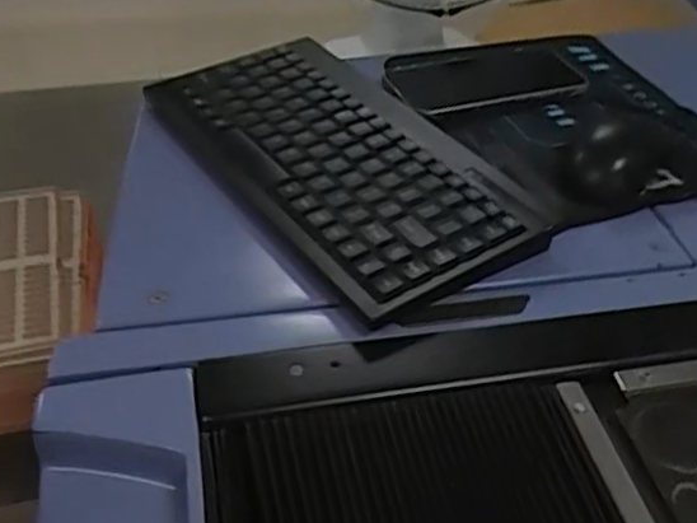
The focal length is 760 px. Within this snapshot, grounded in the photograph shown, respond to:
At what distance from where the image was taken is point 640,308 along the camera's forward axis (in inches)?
17.22

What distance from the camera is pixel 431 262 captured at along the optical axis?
1.380 ft

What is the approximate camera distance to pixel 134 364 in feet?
1.281

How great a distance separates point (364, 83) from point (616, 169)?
0.198 metres

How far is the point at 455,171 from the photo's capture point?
49.1 centimetres

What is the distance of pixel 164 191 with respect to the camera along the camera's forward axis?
0.753 m

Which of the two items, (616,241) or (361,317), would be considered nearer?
(361,317)

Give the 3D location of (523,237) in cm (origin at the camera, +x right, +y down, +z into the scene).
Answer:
(10.5, -1.4, 45.2)

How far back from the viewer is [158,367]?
0.389 m

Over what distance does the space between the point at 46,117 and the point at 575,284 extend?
0.970 m

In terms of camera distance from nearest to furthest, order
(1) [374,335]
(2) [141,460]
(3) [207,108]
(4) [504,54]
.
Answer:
(2) [141,460] < (1) [374,335] < (3) [207,108] < (4) [504,54]

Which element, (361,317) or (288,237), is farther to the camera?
(288,237)

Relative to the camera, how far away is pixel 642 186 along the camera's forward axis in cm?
52.1

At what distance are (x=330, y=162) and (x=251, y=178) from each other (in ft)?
0.171

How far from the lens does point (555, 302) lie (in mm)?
440

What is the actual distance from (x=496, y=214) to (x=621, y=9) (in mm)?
1100

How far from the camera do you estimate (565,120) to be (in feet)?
1.991

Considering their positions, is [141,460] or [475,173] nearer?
[141,460]

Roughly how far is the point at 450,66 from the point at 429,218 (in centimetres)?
23.3

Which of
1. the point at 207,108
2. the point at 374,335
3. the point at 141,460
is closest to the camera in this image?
the point at 141,460

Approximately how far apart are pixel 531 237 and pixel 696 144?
0.198 metres

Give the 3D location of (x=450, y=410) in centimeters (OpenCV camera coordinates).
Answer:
(5.2, 7.6, 38.2)

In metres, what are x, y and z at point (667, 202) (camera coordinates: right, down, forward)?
(0.219, -0.040, 0.517)
